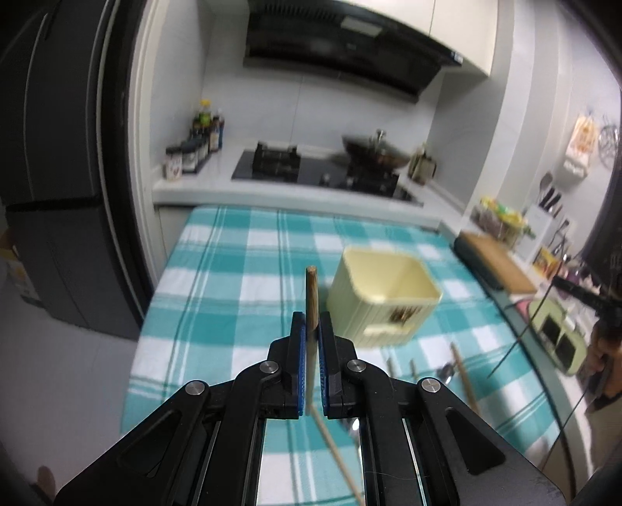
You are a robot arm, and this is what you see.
* **deeper of the spot at pixel (127,186) and the spot at pixel (222,79):** the spot at pixel (222,79)
* **the spot at pixel (167,311) observed depth:** 36 cm
* **the spot at pixel (167,311)–the spot at pixel (242,325) distance:** 14 cm
